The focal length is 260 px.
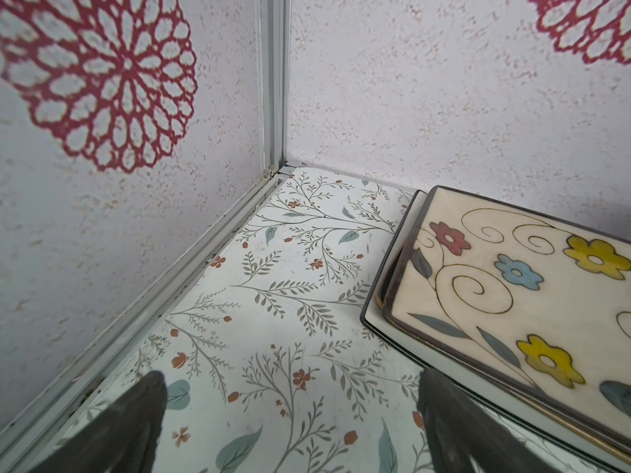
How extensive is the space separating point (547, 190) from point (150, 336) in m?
0.507

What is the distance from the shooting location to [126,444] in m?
0.064

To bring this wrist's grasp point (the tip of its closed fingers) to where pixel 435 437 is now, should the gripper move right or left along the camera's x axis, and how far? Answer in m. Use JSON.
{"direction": "right", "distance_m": 0.044}

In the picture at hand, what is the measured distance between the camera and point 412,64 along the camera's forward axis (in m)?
0.357

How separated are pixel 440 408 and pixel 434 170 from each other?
0.394 meters

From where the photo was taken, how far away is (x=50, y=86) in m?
0.166

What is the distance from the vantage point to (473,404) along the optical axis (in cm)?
8.1

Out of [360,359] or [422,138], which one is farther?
[422,138]

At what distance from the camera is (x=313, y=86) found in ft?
1.373

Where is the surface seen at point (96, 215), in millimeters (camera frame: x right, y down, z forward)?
(-190, -17, 217)

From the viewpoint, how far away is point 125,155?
0.749 ft

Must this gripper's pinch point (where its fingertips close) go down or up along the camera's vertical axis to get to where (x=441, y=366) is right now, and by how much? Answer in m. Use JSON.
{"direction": "down", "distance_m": 0.029}

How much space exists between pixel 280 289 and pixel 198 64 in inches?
9.65

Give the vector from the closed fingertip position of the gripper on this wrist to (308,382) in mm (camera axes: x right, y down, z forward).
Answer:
(-1, 51, 101)

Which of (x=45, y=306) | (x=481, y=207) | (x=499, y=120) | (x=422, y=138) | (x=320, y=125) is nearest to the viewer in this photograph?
(x=45, y=306)

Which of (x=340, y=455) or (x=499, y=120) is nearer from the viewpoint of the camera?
(x=340, y=455)

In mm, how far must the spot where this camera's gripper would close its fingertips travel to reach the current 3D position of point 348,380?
119

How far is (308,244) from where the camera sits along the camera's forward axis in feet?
0.990

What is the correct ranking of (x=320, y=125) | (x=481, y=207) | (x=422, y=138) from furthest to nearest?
(x=320, y=125) > (x=422, y=138) > (x=481, y=207)

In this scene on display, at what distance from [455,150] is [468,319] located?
287 millimetres

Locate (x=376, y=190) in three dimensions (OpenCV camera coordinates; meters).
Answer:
(0.088, -0.064, 0.395)

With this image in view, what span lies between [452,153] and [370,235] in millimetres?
196

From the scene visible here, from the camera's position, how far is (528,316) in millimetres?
197

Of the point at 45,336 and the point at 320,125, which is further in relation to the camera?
the point at 320,125

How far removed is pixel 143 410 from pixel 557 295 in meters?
0.272

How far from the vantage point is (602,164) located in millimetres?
349

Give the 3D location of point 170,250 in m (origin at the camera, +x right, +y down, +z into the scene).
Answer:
(-0.175, 0.015, 0.308)
